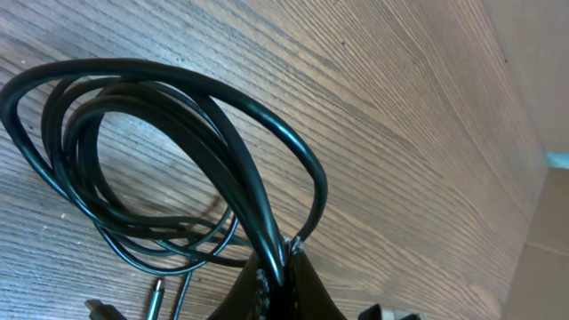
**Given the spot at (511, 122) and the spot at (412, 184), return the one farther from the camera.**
the spot at (511, 122)

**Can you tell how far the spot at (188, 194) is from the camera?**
8.4 in

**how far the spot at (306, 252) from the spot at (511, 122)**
20.5 in

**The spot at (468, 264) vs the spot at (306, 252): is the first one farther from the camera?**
yes

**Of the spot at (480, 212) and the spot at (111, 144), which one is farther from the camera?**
the spot at (480, 212)

